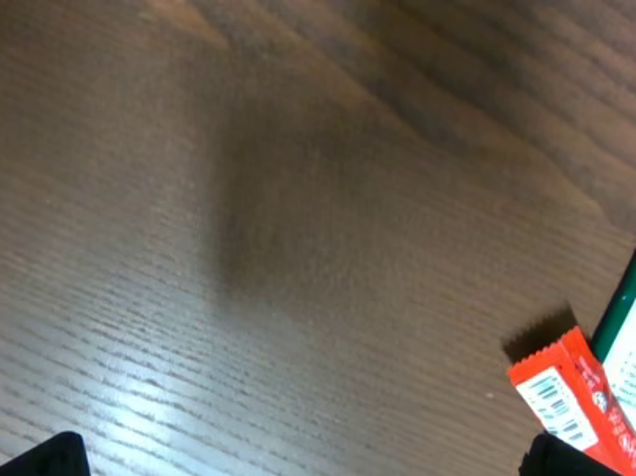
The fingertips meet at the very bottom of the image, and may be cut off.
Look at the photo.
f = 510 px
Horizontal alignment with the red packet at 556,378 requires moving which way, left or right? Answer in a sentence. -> The lateral correction needed for the red packet at 556,378 is to the right.
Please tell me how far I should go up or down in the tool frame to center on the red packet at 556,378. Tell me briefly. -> Shift 4.4 centimeters down.
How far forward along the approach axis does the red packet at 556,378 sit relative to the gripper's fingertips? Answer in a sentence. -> Measured along the approach axis, the fingertips are short of the red packet at 556,378 by 8.5 centimeters.
